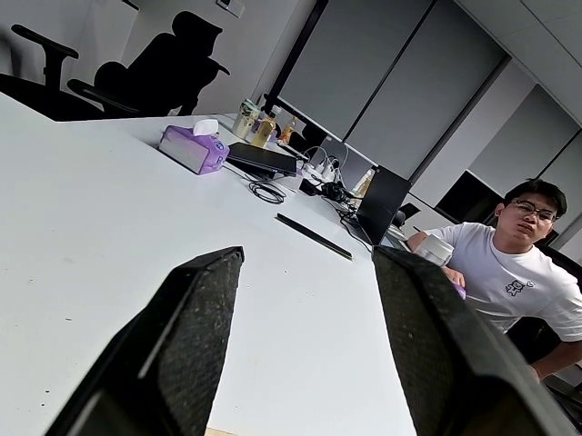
Prompt: i need the depth for the tissue box @ (193, 150)
Response: 53.0 cm

Prompt: Along the optical axis, what's the offset from the black strip @ (314, 235) to pixel (488, 306)?
Response: 45.6 cm

Prompt: Tell me which of pixel (25, 203) and the laptop @ (382, 205) is more distant from the lens.
Response: The laptop @ (382, 205)

